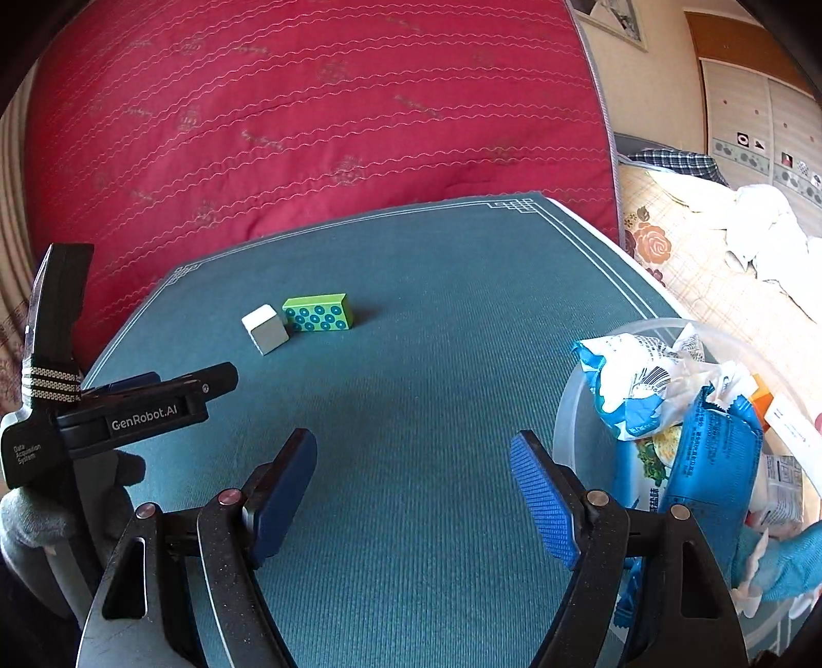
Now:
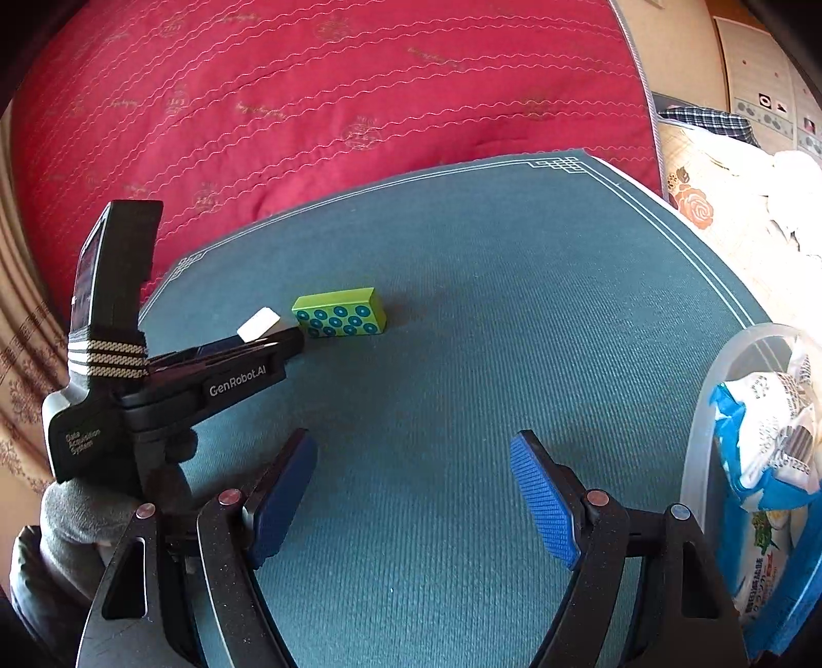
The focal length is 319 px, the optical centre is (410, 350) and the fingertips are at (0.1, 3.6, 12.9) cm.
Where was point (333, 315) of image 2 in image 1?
[314, 312]
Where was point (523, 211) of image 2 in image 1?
[474, 244]
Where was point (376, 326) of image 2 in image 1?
[346, 323]
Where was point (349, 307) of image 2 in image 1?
[325, 307]
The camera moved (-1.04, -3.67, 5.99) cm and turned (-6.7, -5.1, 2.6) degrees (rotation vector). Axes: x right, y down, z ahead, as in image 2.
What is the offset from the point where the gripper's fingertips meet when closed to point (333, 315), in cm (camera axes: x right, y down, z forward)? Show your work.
Match in image 1: (314, 312)
Lens distortion: small
With the camera's turn undone = (314, 312) rotated by (6.7, 5.1, -2.6) degrees = (340, 279)
Parallax in y = 279 − 315 = -36 px
Pixels from centre = 279 − 350 = -71 px
Depth = (focal length × move down − pixels from centre × move ahead) / parallax = (319 × (-3.67) − (-71) × 5.99) / (-36) = (-1170.73 − (-425.29)) / (-36) = -745.44 / (-36) = 20.7 cm
Right of the camera = (x − centre x) × depth / focal length = (333 − 410) × 20.7 / 319 = -5.0 cm
Down from the camera = (y − centre y) × depth / focal length = (315 − 350) × 20.7 / 319 = -2.3 cm
Offset = (right, down, depth) − fingertips = (-5.0, -2.3, 20.7) − (0.1, 3.6, 12.9) = (-5.1, -5.9, 7.8) cm
Between the fingers? no
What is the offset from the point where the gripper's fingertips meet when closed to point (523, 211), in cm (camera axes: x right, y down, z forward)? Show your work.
Match in image 1: (474, 244)
Lens distortion: too large to triangulate
Depth by eye ≈ 28.2 cm
Right of the camera ≈ 11.2 cm
Down from the camera ≈ -13.8 cm
Offset = (right, down, depth) − fingertips = (11.2, -13.8, 28.2) − (0.1, 3.6, 12.9) = (11.1, -17.4, 15.3) cm
Between the fingers? no
